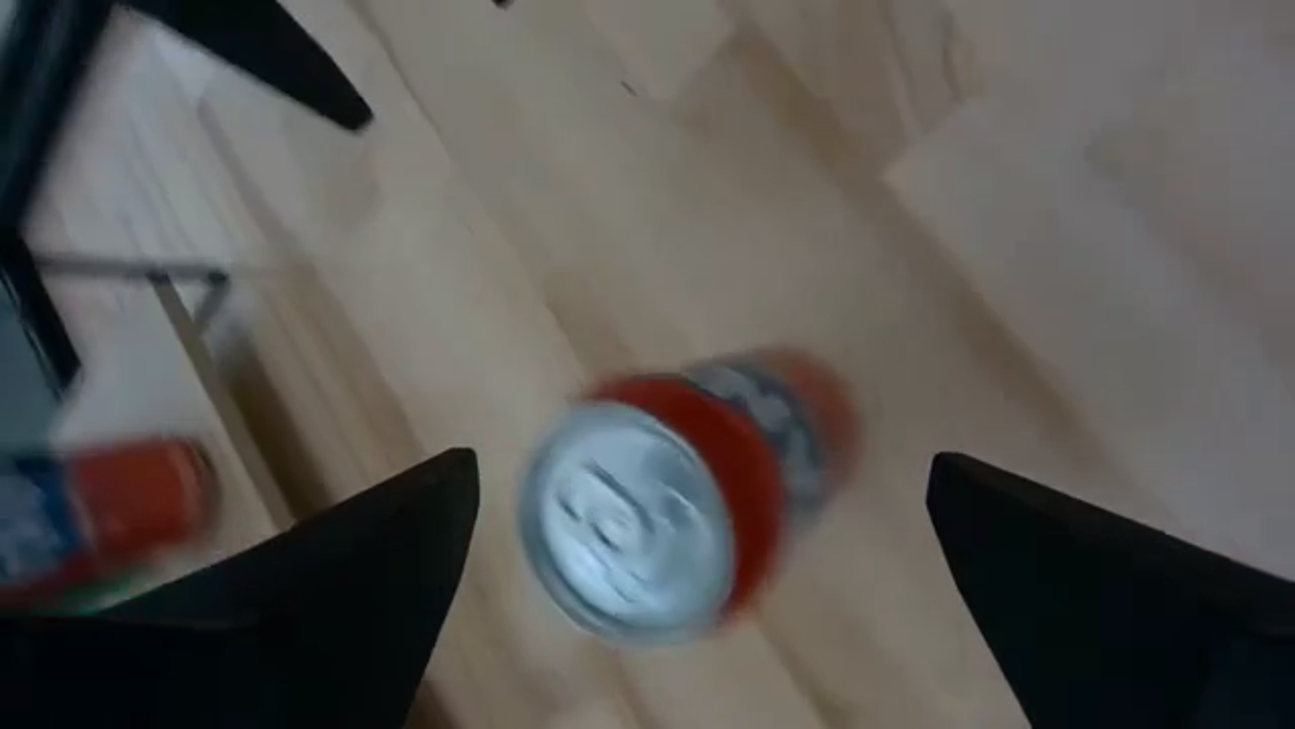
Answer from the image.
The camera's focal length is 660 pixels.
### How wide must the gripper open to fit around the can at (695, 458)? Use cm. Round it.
That'd be about 6 cm.

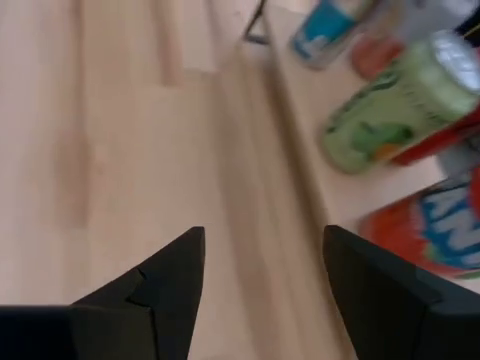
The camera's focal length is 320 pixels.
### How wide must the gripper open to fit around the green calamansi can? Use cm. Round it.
That'd be about 6 cm.

